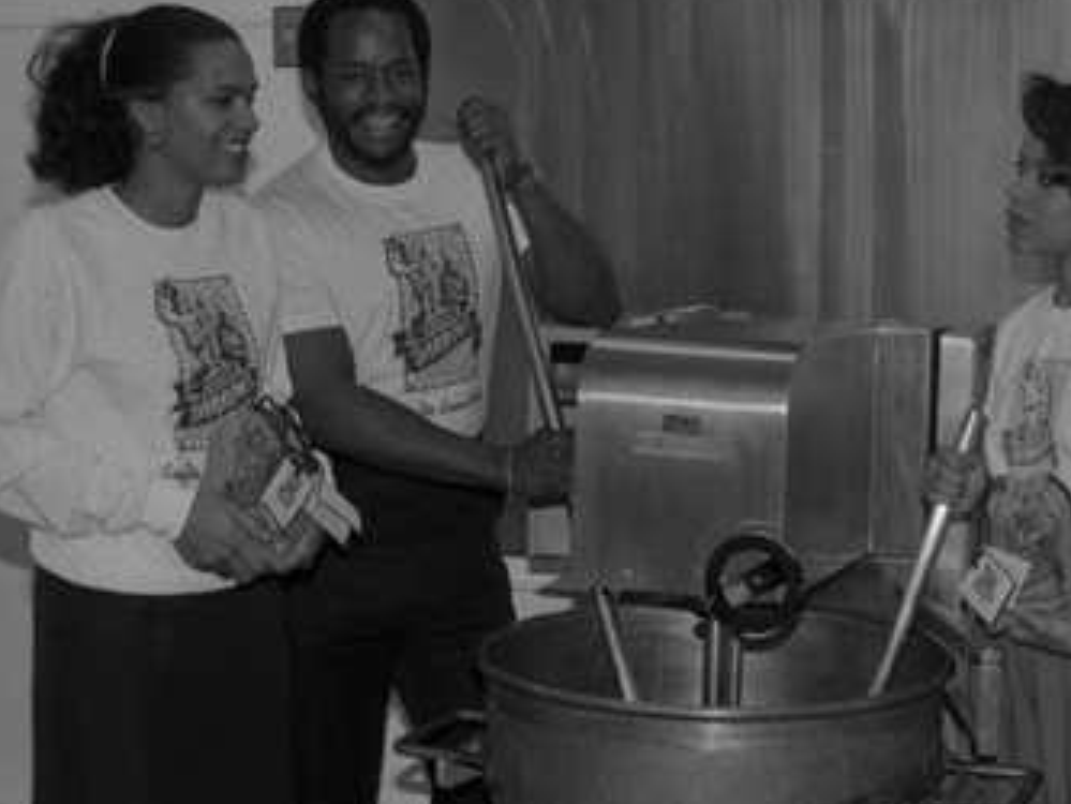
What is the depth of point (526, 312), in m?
2.953
